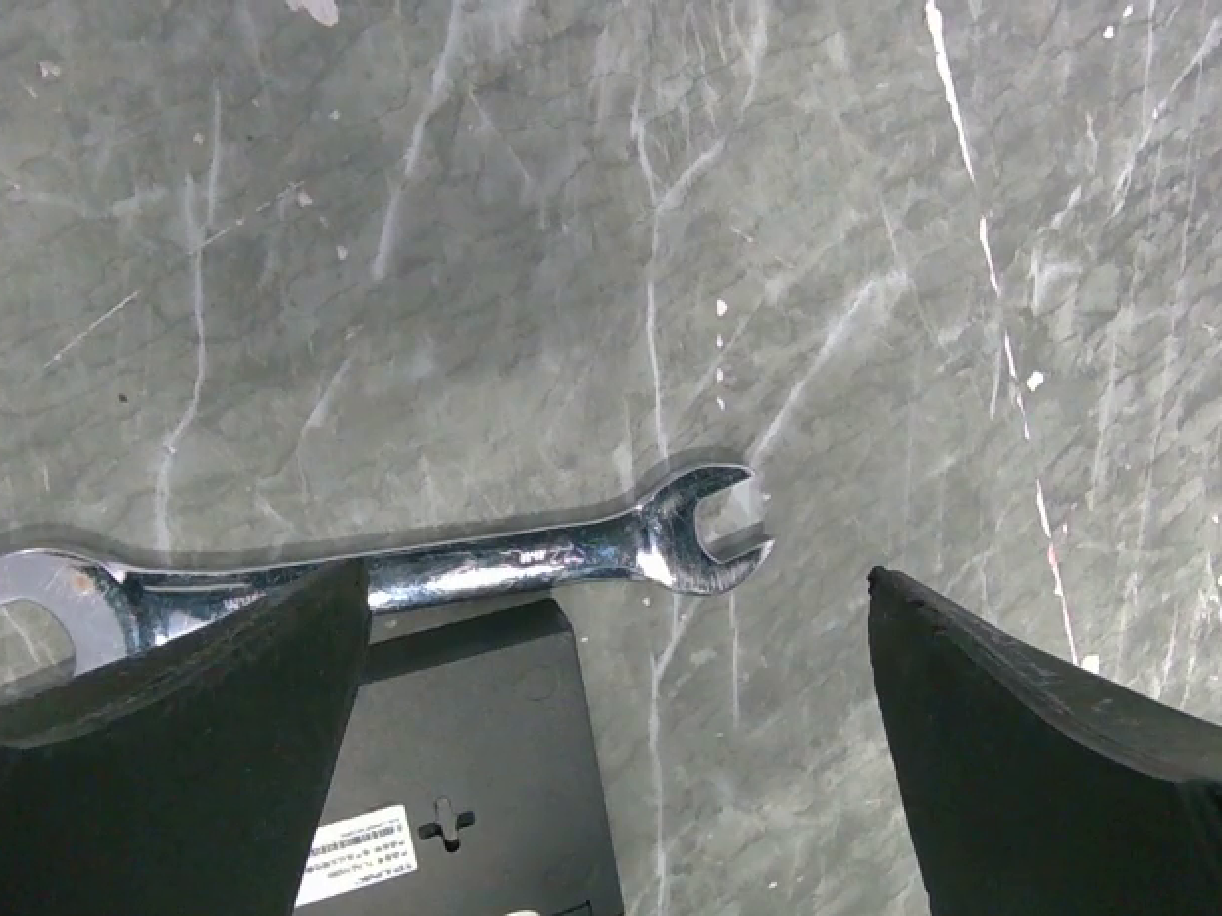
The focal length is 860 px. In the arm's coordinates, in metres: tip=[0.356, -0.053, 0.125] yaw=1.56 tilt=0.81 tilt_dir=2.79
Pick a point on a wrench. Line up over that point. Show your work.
Wrench: pixel (124, 607)
Going straight down, the gripper lands at: (507, 491)
Gap right in the image ≈ -0.102 m
Gap up in the image ≈ -0.025 m
Image right, in the arm's axes = (cos(yaw), sin(yaw)) = (cos(1.56), sin(1.56)) = (0.011, 1.000)
Image up, in the arm's axes = (-sin(yaw), cos(yaw)) = (-1.000, 0.011)
Move = gap right × image right + gap up × image up = -0.102 × (0.011, 1.000) + (-0.025) × (-1.000, 0.011) = (0.024, -0.102) m
Goal = tip + move = (0.356, -0.053) + (0.024, -0.102) = (0.380, -0.155) m
Length of the move = √(0.024² + (-0.102)²) = 0.105 m
Lined up before the move (within 0.02 m)? 0.105 ≥ 0.02, so no
